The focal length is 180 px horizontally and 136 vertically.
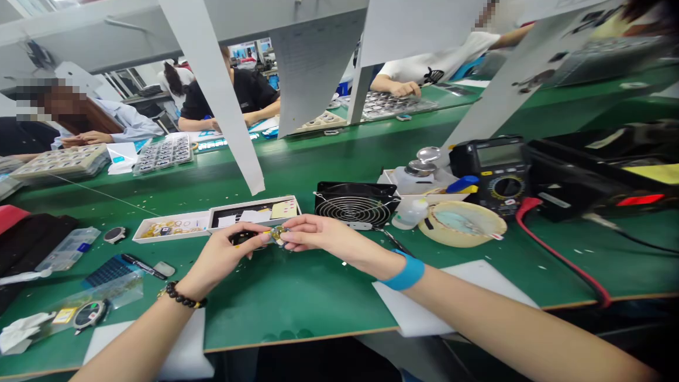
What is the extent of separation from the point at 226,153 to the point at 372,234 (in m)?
0.62

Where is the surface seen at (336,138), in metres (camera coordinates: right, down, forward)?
(-0.017, -0.279, 0.790)

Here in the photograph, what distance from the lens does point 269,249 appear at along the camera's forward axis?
1.080ft

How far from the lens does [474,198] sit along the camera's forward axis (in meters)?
0.43

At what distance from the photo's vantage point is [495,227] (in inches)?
15.56

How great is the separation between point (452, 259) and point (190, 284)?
0.40 m

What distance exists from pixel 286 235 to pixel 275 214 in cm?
14.0

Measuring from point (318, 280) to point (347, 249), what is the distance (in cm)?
11.7

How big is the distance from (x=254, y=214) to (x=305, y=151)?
0.47 m

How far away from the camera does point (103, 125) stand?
53.3 cm

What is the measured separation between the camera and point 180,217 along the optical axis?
0.34 m

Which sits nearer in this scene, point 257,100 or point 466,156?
point 466,156

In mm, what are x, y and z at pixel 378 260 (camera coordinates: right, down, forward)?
(41, 110, 249)

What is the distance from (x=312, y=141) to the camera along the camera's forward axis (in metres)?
0.75

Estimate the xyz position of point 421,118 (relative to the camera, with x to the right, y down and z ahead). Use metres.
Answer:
(0.283, -0.365, 0.880)

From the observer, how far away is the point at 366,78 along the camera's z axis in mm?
674

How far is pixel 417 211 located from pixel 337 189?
132 millimetres

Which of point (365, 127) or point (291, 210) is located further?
point (365, 127)

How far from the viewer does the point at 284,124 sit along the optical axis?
1.398 ft

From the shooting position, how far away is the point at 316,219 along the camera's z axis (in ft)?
0.97
